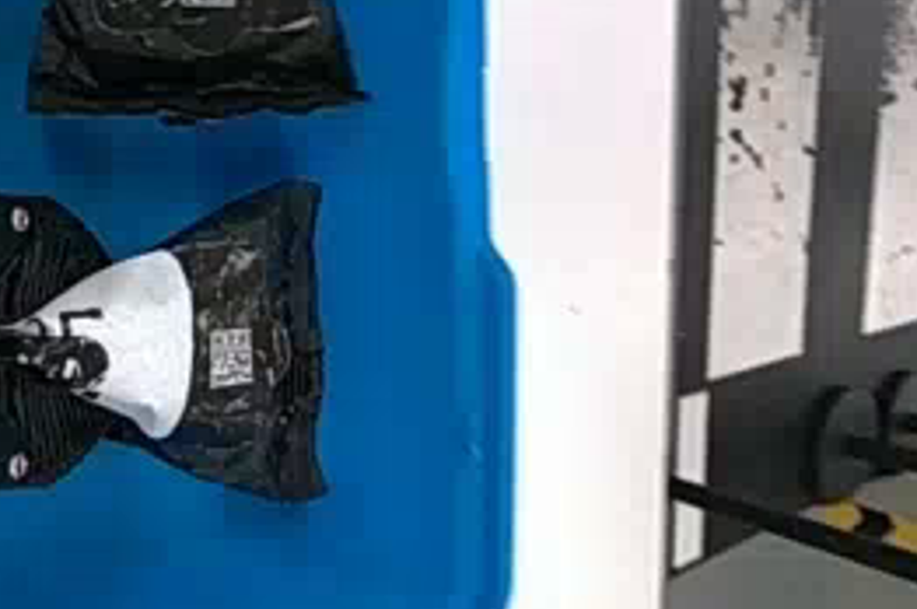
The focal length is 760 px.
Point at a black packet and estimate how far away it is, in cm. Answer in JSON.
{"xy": [194, 36], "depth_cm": 19.0}
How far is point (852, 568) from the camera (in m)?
2.047
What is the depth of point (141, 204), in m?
0.229
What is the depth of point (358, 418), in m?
0.247
